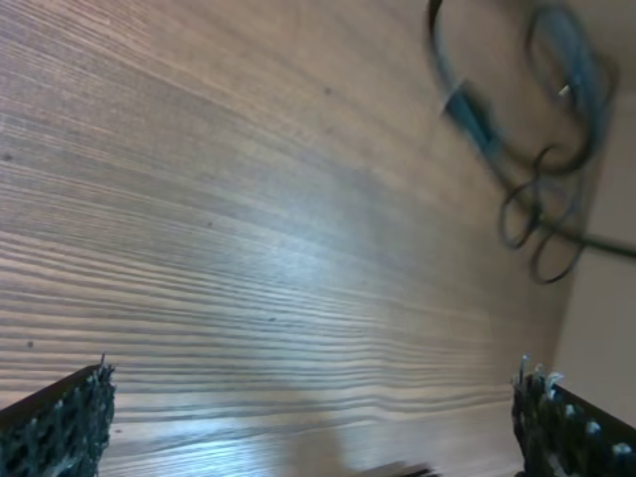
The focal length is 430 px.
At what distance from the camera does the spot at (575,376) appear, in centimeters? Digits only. 82.4
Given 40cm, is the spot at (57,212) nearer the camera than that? Yes.
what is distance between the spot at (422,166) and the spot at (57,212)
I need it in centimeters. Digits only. 36.3
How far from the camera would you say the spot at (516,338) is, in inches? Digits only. 28.5
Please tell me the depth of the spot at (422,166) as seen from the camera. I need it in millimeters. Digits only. 486
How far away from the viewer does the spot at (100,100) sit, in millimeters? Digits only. 268
